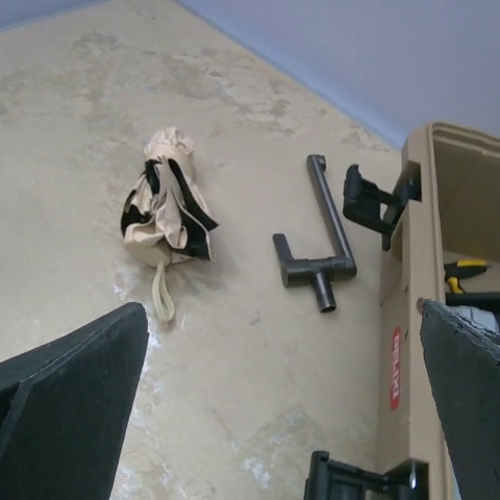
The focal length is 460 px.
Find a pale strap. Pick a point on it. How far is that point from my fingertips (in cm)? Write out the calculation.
Where the fingertips would meet: pixel (283, 336), depth ≈ 14.8 cm
Pale strap: pixel (165, 307), depth ≈ 47.1 cm
Forward = object depth - fingertip depth = 47.1 - 14.8 = 32.3 cm
Right of the fingertips ≈ -12.7 cm
Down from the fingertips ≈ 2.7 cm
Distance = √(forward² + right² + down²) = √(32.3² + (-12.7)² + 2.7²) = 34.8 cm
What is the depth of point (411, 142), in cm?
42.4
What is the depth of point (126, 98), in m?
0.655
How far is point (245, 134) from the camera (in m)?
0.651
